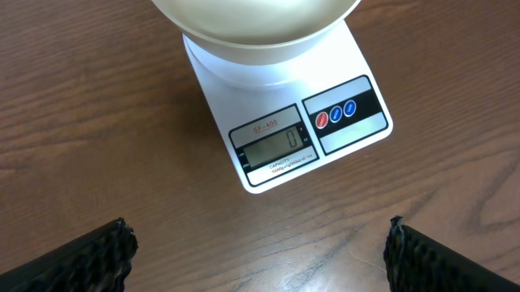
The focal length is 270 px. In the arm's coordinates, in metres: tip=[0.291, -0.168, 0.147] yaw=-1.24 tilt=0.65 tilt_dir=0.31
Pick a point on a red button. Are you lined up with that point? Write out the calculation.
Red button: pixel (322, 118)
Where the gripper would land if it went straight down: (258, 213)
Error right in the picture ~ 0.058 m
Error up in the picture ~ 0.085 m
Picture right, in the arm's axes = (cos(yaw), sin(yaw)) = (cos(-1.24), sin(-1.24)) = (0.325, -0.946)
Picture up, in the arm's axes = (-sin(yaw), cos(yaw)) = (0.946, 0.325)
Move = error right * picture right + error up * picture up = 0.058 * (0.325, -0.946) + 0.085 * (0.946, 0.325) = (0.099, -0.027) m
New position = tip + move = (0.291, -0.168) + (0.099, -0.027) = (0.390, -0.195) m
Distance to move = sqrt(0.099**2 + (-0.027)**2) = 0.103 m
Lined up (within 0.02 m)? 0.103 >= 0.02, so no
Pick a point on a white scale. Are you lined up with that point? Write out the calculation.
White scale: pixel (301, 110)
Where the gripper would land if it went straight down: (258, 213)
Error right in the picture ~ 0.038 m
Error up in the picture ~ 0.093 m
Picture right, in the arm's axes = (cos(yaw), sin(yaw)) = (cos(-1.24), sin(-1.24)) = (0.325, -0.946)
Picture up, in the arm's axes = (-sin(yaw), cos(yaw)) = (0.946, 0.325)
Move = error right * picture right + error up * picture up = 0.038 * (0.325, -0.946) + 0.093 * (0.946, 0.325) = (0.100, -0.006) m
New position = tip + move = (0.291, -0.168) + (0.100, -0.006) = (0.391, -0.174) m
Distance to move = sqrt(0.100**2 + (-0.006)**2) = 0.100 m
Lined up (within 0.02 m)? 0.100 >= 0.02, so no
